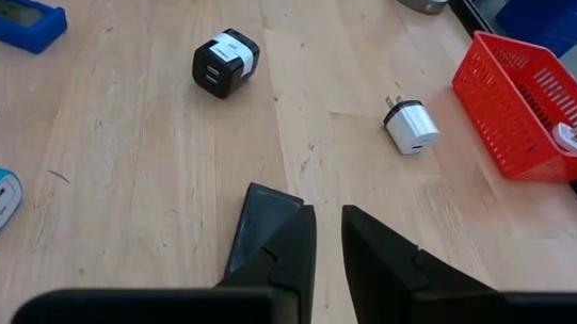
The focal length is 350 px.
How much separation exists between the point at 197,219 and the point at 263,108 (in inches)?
4.11

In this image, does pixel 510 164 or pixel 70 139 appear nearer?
pixel 70 139

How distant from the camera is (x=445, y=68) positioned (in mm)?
390

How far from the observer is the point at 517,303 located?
0.033 m

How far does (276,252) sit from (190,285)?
0.123 metres

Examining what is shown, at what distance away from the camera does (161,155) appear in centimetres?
21.4

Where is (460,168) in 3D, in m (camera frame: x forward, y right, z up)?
(0.297, 0.150, -0.006)

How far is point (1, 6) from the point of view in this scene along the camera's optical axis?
0.726ft

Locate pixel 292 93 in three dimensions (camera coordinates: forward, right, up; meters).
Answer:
(0.284, 0.004, 0.057)

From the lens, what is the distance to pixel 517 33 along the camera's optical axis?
8.666ft

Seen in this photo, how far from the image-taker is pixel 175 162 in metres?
0.214

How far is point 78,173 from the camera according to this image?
19.1cm

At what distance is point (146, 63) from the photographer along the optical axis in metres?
0.253

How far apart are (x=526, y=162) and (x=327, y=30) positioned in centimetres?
22.3

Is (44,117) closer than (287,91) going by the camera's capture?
Yes

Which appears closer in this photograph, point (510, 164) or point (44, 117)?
point (44, 117)

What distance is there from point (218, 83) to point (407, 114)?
0.148 metres

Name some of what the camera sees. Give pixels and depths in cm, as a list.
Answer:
- black-and-white cube (225, 62): 23.4 cm
- white plug (411, 126): 26.7 cm
